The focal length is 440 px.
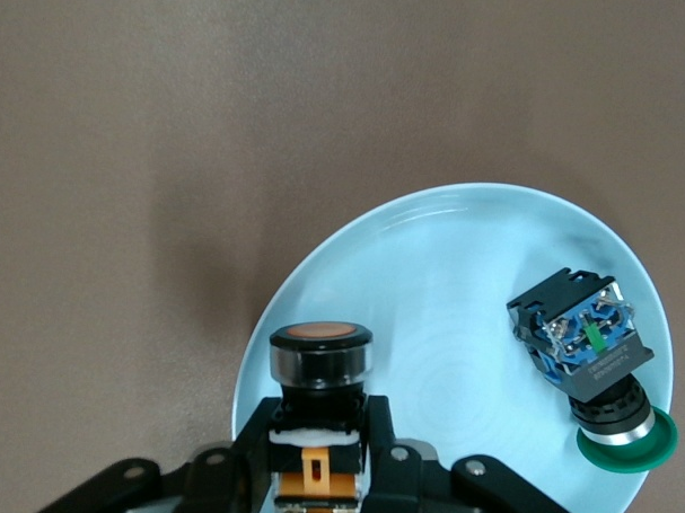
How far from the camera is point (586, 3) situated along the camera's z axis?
0.171 meters

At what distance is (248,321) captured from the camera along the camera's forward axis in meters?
0.174

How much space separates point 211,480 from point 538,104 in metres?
0.176

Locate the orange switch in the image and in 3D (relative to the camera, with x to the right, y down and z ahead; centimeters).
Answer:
[318, 371], at (-0.7, 3.6, 13.9)

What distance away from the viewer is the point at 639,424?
16.9 centimetres

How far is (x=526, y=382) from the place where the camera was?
19.2 cm

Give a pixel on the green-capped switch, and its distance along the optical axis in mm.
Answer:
[590, 360], 162 mm

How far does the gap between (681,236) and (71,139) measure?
0.255 metres

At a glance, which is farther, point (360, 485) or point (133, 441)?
point (133, 441)

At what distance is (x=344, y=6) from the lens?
6.25 inches

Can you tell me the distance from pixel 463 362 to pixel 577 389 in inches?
1.74

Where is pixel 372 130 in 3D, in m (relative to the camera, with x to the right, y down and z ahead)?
(0.012, -0.049, 0.168)

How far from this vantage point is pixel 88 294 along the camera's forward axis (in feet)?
0.536

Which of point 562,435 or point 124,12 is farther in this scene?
point 562,435

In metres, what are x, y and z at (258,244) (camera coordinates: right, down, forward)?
(-0.032, -0.005, 0.169)

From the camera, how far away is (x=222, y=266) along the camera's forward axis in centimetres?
16.9

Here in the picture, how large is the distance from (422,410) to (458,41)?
0.152m

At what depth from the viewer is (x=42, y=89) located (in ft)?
0.493

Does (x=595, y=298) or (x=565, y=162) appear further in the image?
(x=565, y=162)
